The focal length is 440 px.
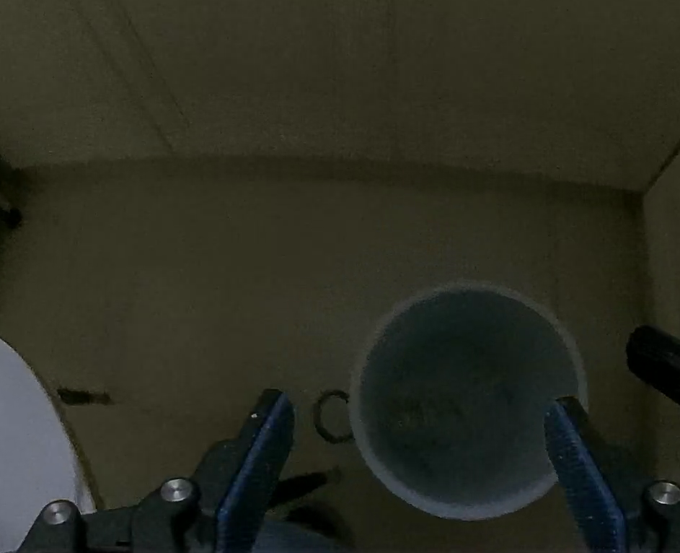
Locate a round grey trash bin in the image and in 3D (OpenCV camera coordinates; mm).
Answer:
(469,402), at (165, 164, 560)

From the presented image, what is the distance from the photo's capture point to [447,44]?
1.484 ft

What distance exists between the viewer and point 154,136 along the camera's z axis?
689 mm

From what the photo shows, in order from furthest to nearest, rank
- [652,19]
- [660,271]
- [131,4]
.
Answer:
[660,271]
[131,4]
[652,19]

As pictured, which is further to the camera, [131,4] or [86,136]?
[86,136]

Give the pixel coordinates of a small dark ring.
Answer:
[335, 416]

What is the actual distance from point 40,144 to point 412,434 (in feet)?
2.763

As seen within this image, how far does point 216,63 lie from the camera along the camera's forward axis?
0.530 meters

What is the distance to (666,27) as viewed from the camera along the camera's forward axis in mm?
338

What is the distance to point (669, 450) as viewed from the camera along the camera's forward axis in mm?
536

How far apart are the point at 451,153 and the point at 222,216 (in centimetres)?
39.4

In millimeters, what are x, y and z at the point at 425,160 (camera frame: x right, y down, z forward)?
(126, -176, 670)

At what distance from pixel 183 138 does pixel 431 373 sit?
20.71 inches

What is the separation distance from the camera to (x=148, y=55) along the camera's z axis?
0.516 metres

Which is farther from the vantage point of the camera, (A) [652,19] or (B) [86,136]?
(B) [86,136]

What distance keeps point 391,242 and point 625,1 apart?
0.486 metres

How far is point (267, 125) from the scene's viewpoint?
25.22 inches

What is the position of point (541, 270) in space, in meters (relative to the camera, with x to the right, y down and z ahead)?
(0.326, -0.010, 0.695)

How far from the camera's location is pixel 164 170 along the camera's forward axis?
32.34 inches
